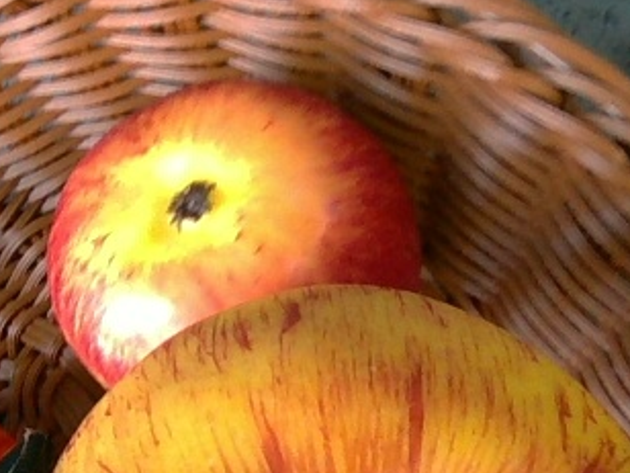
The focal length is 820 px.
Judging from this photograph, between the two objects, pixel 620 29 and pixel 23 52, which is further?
pixel 620 29

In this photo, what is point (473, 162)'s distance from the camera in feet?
0.569

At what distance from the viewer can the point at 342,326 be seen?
0.255 ft

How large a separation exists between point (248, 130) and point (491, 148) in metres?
0.051

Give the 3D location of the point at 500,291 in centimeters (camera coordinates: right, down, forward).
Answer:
(4.2, 1.3, 18.8)

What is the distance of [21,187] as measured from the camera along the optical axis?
0.210 meters

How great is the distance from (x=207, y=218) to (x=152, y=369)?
6.1 centimetres

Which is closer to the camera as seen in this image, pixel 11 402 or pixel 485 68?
pixel 485 68

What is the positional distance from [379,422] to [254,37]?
0.122 m

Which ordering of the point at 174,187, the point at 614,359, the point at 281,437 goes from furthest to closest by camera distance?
the point at 614,359 > the point at 174,187 > the point at 281,437

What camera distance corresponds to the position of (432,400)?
73mm

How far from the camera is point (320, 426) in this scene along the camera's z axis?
0.070 meters

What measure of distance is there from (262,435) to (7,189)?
0.160 m

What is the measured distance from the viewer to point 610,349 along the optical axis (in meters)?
0.168

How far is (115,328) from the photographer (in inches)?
5.53

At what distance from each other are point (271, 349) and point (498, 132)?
100mm

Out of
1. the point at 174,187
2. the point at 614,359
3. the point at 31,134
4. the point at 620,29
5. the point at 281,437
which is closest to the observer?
the point at 281,437

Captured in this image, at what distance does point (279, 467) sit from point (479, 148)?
113 millimetres

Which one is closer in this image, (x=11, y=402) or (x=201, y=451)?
(x=201, y=451)

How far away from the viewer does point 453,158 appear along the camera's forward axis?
177 millimetres

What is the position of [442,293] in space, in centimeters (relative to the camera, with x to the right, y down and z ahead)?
(3.1, 1.4, 19.9)

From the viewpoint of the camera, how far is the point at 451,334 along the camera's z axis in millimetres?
79

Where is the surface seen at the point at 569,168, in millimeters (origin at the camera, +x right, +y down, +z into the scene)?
(47, -12, 155)
